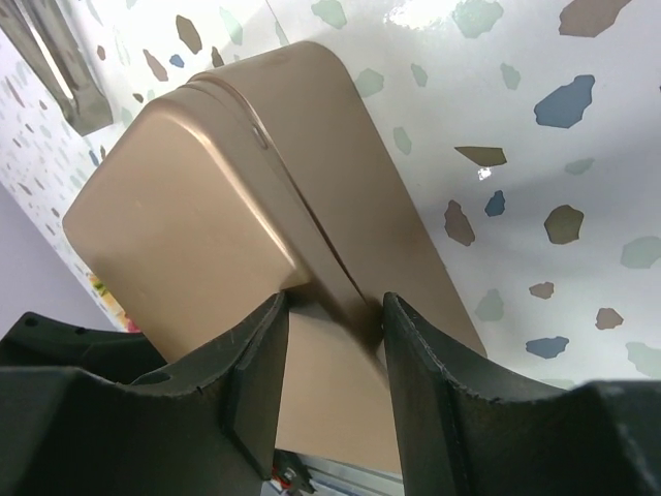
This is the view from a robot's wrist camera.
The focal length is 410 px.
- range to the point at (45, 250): 634 millimetres
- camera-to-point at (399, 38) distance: 141 millimetres
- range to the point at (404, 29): 138 millimetres
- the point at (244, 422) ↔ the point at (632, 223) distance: 131 millimetres
